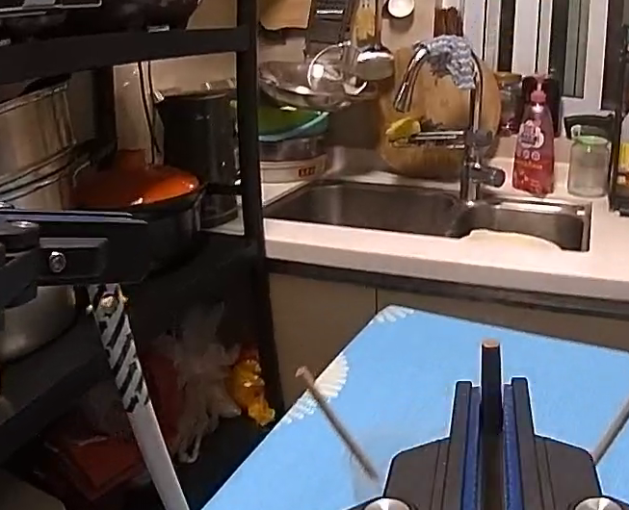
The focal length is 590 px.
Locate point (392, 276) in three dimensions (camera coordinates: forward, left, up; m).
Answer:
(1.008, -0.133, -0.037)

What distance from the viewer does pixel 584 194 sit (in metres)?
1.292

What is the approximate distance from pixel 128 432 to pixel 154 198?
370 mm

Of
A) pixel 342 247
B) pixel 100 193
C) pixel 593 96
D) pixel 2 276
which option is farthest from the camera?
pixel 593 96

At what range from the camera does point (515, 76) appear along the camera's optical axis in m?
1.373

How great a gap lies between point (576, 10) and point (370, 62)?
54.6cm

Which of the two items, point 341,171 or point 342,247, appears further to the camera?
point 341,171

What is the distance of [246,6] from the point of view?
91.9 cm

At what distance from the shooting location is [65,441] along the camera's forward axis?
0.814 metres

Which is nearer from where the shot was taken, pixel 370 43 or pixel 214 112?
pixel 214 112

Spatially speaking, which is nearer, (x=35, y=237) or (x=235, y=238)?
(x=35, y=237)

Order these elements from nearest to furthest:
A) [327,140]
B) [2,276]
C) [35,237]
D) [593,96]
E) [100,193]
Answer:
[2,276], [35,237], [100,193], [593,96], [327,140]

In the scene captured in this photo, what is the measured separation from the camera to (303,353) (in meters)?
1.154

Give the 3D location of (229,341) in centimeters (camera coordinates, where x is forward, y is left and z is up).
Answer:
(119.4, 17.7, -17.1)

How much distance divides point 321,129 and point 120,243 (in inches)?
51.85

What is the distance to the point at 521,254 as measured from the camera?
0.957 meters

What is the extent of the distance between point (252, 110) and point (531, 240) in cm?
63.7

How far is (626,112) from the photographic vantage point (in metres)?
1.127

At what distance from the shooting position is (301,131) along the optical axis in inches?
55.76

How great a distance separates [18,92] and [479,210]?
992 mm

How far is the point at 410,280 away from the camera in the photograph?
39.10 inches

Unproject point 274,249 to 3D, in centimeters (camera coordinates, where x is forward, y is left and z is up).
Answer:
(109.2, 7.5, 1.0)

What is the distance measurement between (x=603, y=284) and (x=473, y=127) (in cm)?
56.1
